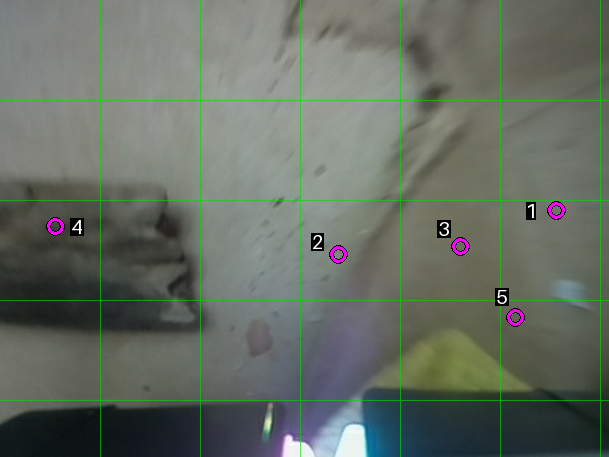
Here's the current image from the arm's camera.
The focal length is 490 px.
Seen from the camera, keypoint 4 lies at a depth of 7.5 centimeters.
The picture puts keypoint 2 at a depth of 8.3 centimeters.
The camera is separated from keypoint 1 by 8.2 centimeters.
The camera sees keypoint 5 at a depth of 8.3 centimeters.
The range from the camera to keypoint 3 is 8.3 centimeters.
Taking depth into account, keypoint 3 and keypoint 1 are 1.8 centimeters apart.
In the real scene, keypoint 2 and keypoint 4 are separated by 4.6 centimeters, point to point.
